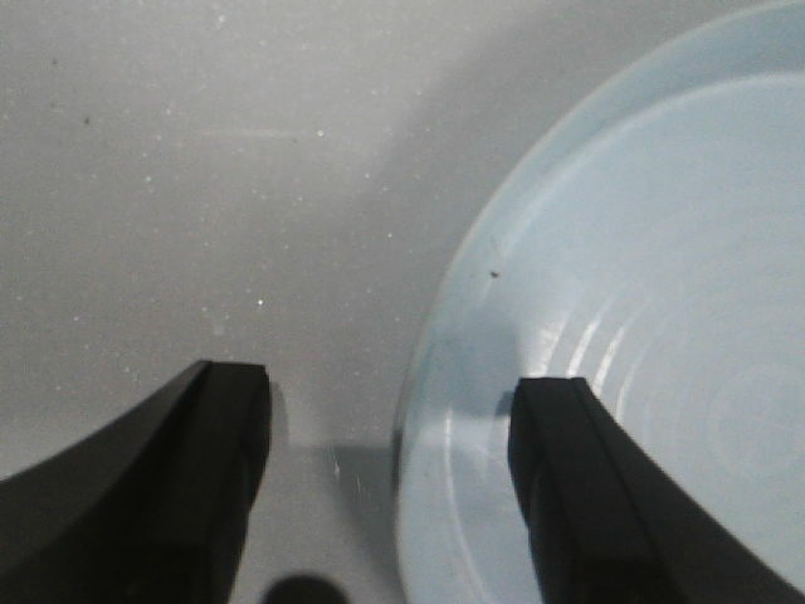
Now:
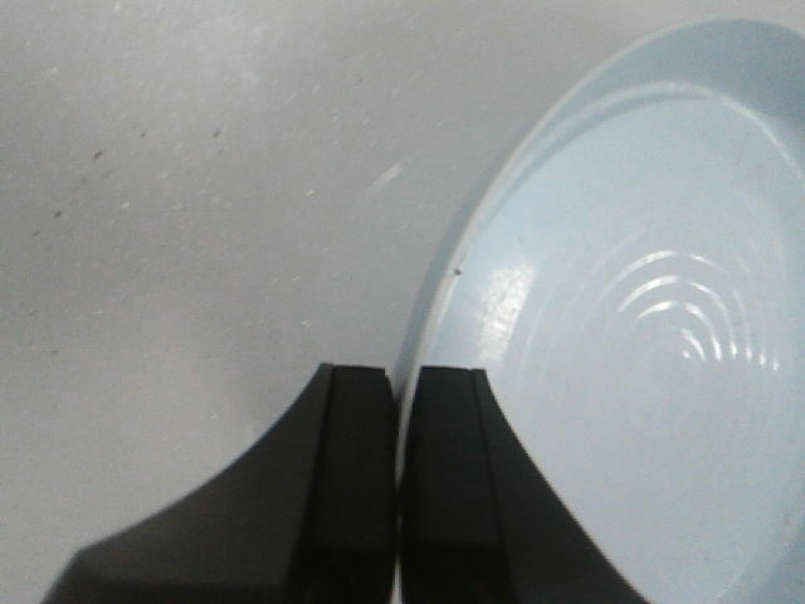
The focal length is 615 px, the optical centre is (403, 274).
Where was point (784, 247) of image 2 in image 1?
out of view
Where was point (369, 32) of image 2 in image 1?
out of view
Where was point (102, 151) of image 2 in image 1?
out of view
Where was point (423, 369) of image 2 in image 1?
on the gripper
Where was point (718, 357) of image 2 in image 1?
out of view
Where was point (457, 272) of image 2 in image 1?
moved
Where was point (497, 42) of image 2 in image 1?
out of view
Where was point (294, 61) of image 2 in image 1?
out of view
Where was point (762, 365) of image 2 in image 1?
out of view
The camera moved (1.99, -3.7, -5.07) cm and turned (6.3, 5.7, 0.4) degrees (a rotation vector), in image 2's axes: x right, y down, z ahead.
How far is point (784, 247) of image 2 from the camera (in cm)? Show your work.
Match in image 1: out of view, so can't triangulate
Depth by eye ≈ 18.5 cm
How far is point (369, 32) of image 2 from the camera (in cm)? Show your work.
Match in image 1: out of view, so can't triangulate
Depth by eye ≈ 17.7 cm
